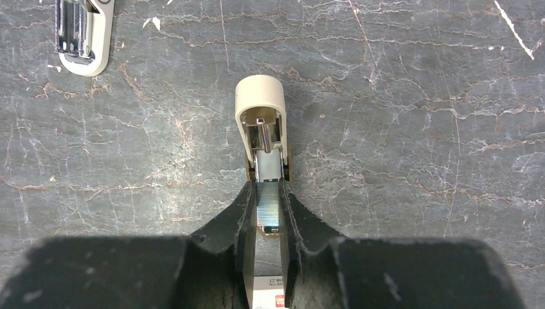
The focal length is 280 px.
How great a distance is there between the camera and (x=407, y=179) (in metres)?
0.19

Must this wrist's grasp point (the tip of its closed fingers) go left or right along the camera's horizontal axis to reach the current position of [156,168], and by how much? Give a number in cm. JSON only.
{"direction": "left", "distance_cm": 7.6}

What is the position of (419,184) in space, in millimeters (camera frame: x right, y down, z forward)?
(100, 19, 186)

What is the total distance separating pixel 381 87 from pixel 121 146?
0.18 metres

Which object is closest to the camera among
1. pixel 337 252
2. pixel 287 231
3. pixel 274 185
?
pixel 337 252

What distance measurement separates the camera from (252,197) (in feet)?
0.38

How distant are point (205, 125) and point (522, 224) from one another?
0.23 m

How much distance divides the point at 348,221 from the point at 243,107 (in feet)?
0.39

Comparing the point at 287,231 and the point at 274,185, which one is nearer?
the point at 287,231

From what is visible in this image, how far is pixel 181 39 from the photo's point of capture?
178 millimetres

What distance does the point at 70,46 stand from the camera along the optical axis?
0.540ft

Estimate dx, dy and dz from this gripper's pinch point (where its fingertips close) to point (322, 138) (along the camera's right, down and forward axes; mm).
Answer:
(35, -28, 34)

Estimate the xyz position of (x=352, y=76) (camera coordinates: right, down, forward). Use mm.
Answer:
(52, -51, 178)

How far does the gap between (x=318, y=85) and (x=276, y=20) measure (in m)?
0.05

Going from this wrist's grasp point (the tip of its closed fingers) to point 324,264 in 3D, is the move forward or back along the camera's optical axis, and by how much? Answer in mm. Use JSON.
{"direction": "back", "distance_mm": 110}

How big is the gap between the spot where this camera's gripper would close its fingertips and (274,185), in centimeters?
0.8

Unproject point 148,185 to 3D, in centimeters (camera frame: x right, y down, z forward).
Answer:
(-8.4, 2.0, 19.0)

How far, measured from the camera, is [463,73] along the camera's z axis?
17.7 cm

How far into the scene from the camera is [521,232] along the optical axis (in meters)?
0.19

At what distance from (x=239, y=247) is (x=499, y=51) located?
20.7 cm

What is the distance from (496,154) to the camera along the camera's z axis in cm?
18.3

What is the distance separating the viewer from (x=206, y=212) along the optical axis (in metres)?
0.19

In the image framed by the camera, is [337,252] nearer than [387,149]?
Yes

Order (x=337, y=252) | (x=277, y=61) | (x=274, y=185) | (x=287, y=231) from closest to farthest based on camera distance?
(x=337, y=252)
(x=287, y=231)
(x=274, y=185)
(x=277, y=61)

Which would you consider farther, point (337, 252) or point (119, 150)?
point (119, 150)

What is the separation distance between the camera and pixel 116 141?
0.611ft
